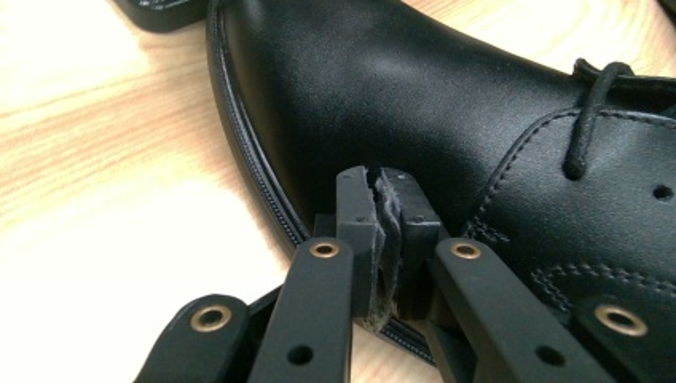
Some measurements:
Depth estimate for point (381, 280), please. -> 8.9cm.
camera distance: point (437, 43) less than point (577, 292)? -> No.
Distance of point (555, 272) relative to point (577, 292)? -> 0.6cm.
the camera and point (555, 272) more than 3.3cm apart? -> Yes.
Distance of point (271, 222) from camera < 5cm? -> No.
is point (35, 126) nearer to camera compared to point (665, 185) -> No.
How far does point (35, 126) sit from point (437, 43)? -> 14.4cm.
